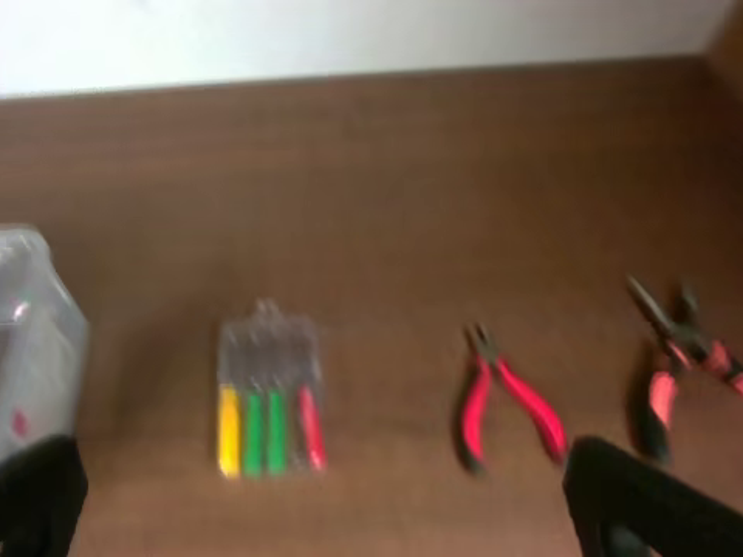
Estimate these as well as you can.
> Answer right or left: which side of the pliers located at (688, 345) is the gripper on in the image?
left
> fingertips short of the pliers located at (688, 345) after moving the gripper 11 centimeters forward? (yes/no)
yes
